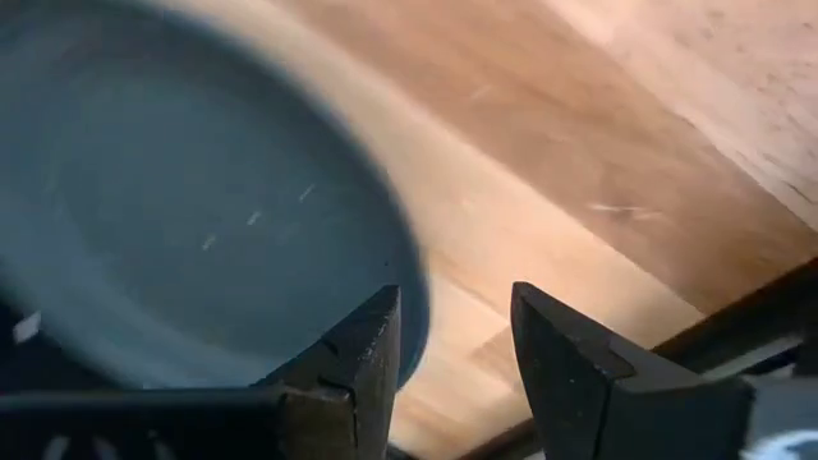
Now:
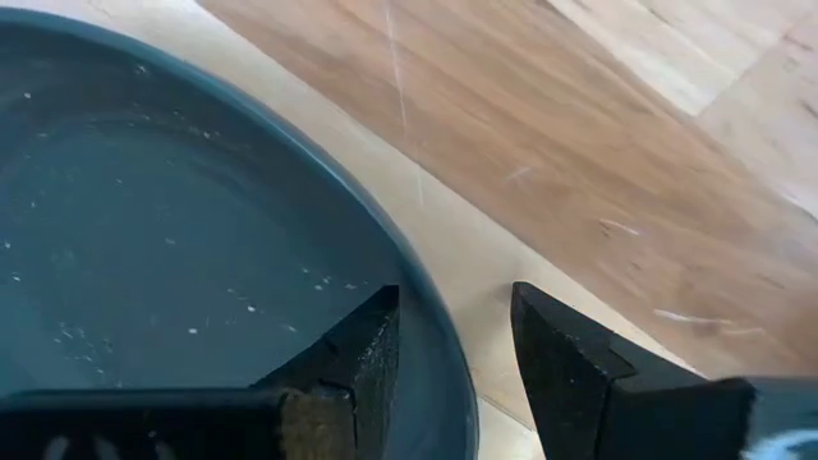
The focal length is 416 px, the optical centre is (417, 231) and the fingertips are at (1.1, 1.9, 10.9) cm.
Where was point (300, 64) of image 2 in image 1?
[307, 11]
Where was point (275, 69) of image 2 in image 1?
[286, 15]
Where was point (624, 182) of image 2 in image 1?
[554, 98]
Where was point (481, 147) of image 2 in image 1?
[446, 73]
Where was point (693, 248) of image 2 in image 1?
[608, 149]
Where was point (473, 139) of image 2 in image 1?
[440, 67]
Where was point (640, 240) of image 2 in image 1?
[571, 145]
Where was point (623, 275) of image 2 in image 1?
[560, 175]
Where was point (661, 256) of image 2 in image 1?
[587, 157]
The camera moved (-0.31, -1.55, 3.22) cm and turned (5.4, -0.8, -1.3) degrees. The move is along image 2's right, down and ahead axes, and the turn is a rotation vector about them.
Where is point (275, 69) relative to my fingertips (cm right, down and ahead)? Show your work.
Same point in image 1: (286, 15)
Lens distortion: small
Corrected for the turn = (286, 15) rotated by (-5.4, 0.8, 1.3) degrees = (302, 61)
Shift in x = 302 - 275 = 27 px
Pixels from centre = 302 - 417 = -115 px
Depth = (focal length × move right - pixels from centre × move ahead) / shift = (416 × (-0.31) - (-115) × 3.22) / 27 = (-128.96 - (-370.3)) / 27 = 241.34 / 27 = 8.9 cm
Right of the camera = (x - centre x) × depth / focal length = (275 - 417) × 8.9 / 416 = -3.0 cm
Down from the camera = (y - centre y) × depth / focal length = (69 - 231) × 8.9 / 416 = -3.5 cm
From the fingertips = (right, down, depth) - fingertips = (-3.0, -3.5, 8.9) - (1.1, 1.9, 10.9) = (-4.1, -5.4, -2.0) cm
If I closed now, would that point be between the fingertips? no
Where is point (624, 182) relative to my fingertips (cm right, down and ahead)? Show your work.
Same point in image 1: (554, 98)
Lens distortion: small
Corrected for the turn = (554, 98) rotated by (-5.4, 0.8, 1.3) degrees = (559, 143)
Shift in x = 559 - 624 = -65 px
Pixels from centre = 559 - 417 = 142 px
Depth = (focal length × move right - pixels from centre × move ahead) / shift = (416 × (-0.31) - 142 × 3.22) / (-65) = (-128.96 - 457.24) / (-65) = -586.2 / (-65) = 9.0 cm
Right of the camera = (x - centre x) × depth / focal length = (624 - 417) × 9.0 / 416 = 4.5 cm
Down from the camera = (y - centre y) × depth / focal length = (182 - 231) × 9.0 / 416 = -1.1 cm
From the fingertips = (right, down, depth) - fingertips = (4.5, -1.1, 9.0) - (1.1, 1.9, 10.9) = (3.4, -3.0, -1.9) cm
If I closed now, would that point be between the fingertips? no
